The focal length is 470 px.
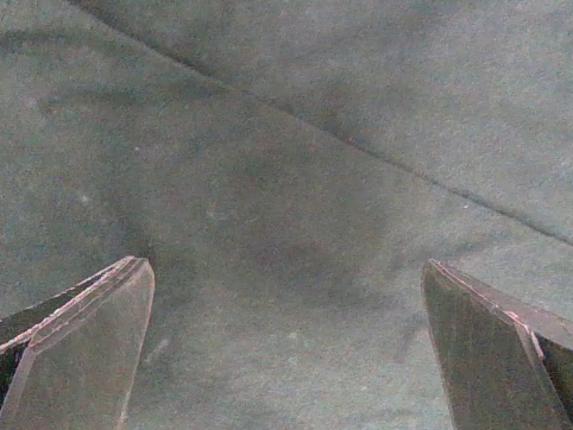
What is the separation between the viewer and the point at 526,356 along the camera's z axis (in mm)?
84

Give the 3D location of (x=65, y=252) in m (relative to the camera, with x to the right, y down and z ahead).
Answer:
(-0.070, 0.012, 0.149)

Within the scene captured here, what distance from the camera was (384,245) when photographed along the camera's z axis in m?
0.17

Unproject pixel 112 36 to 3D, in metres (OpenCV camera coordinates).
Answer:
(-0.051, -0.052, 0.137)

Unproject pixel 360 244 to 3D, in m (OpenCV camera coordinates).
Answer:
(0.027, 0.011, 0.171)

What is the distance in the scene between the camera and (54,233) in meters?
0.15

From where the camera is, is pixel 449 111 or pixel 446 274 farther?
pixel 449 111

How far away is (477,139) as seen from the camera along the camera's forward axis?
17.1 centimetres

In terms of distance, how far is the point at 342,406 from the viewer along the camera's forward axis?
0.19 meters

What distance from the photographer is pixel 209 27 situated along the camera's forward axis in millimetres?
142

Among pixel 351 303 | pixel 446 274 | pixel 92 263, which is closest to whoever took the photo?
pixel 446 274

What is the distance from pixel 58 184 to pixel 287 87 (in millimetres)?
77

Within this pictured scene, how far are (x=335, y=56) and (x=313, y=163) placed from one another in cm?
3.6

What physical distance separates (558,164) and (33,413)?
0.623 feet

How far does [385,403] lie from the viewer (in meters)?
0.19

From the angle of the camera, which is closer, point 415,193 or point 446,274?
point 446,274

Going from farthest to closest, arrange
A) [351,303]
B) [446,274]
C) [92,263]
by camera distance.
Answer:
1. [351,303]
2. [92,263]
3. [446,274]

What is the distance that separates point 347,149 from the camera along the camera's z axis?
0.529ft

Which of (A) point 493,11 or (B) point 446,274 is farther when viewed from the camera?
(A) point 493,11

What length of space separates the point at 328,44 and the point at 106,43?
0.07m

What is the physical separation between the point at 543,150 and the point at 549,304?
68 millimetres

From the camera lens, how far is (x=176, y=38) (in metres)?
0.14

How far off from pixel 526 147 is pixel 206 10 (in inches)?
5.00
